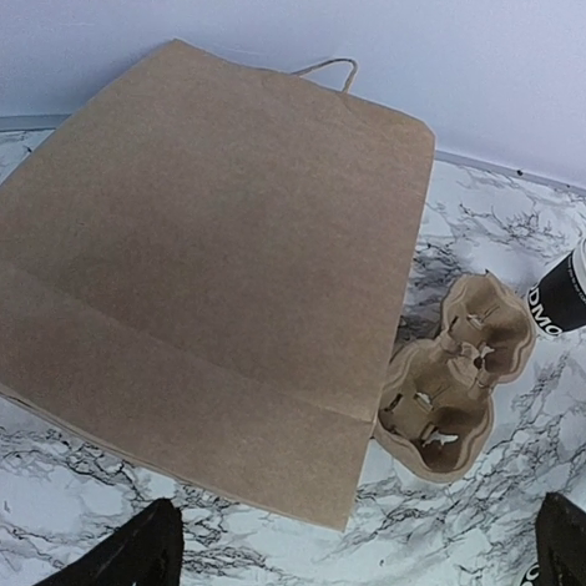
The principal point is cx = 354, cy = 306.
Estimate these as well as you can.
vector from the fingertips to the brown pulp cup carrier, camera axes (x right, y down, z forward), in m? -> [0.069, 0.052, 0.262]
